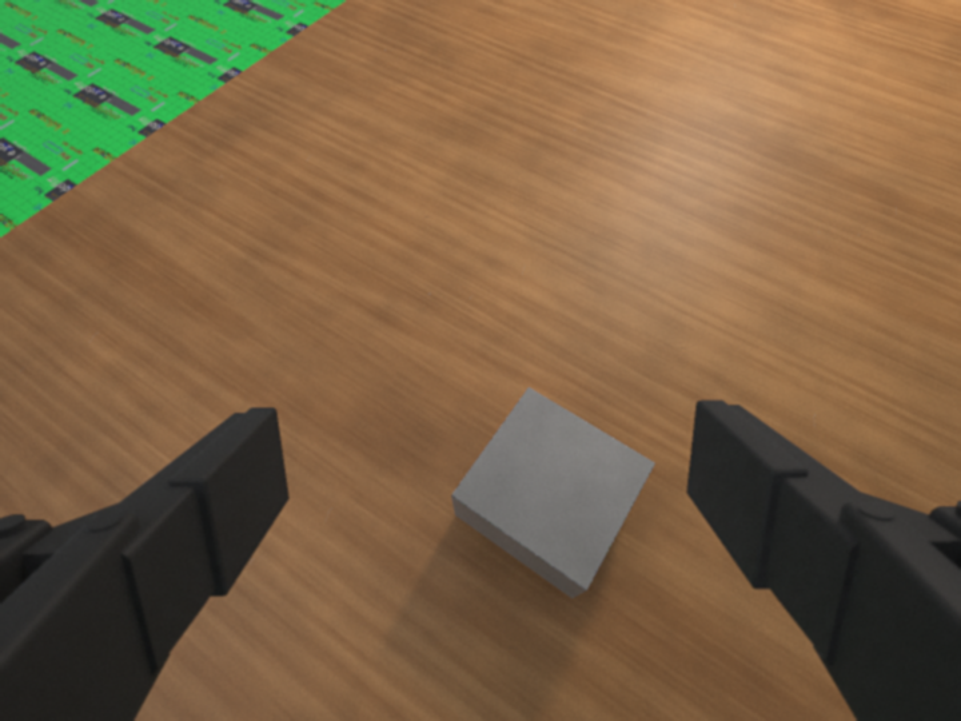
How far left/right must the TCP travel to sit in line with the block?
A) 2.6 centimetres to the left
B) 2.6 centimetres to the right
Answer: B
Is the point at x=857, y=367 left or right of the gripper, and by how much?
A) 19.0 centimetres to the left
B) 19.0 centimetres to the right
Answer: B
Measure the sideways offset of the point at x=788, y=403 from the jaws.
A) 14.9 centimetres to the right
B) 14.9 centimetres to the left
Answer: A
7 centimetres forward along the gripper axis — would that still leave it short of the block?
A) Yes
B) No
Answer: B
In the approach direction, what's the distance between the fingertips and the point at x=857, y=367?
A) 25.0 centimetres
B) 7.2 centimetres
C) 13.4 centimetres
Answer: C
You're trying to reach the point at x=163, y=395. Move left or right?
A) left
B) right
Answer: A
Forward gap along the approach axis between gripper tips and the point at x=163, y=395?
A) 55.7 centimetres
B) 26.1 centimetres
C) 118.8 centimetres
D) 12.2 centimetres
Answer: D
